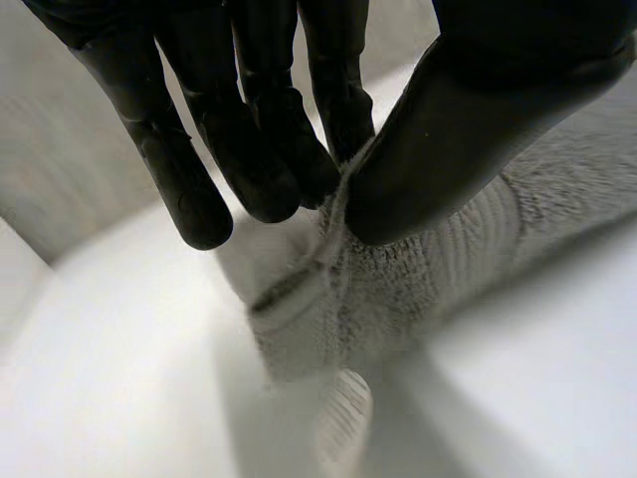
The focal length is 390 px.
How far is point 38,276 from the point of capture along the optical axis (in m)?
0.575

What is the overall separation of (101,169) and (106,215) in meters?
0.075

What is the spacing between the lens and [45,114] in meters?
0.562

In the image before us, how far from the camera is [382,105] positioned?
584mm

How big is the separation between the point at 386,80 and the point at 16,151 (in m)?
0.599

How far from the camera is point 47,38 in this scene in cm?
53.4

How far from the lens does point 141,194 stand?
64.6cm

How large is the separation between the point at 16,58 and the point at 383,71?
1.869 feet

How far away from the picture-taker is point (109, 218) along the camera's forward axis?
2.105 ft

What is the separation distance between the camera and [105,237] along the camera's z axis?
0.606m

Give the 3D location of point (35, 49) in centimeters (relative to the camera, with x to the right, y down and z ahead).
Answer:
(-39.1, -26.6, 53.3)

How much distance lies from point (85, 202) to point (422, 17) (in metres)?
0.670

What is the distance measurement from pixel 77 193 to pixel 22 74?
0.176 meters

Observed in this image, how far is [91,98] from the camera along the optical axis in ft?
1.885

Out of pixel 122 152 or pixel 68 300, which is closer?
pixel 68 300

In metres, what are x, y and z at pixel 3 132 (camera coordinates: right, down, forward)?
(-0.451, -0.156, 0.552)

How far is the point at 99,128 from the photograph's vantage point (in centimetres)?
59.2

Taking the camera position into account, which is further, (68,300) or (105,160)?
(105,160)

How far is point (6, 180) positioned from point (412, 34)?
2.341ft

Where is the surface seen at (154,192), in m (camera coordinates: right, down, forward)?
(-0.275, -0.083, 0.651)
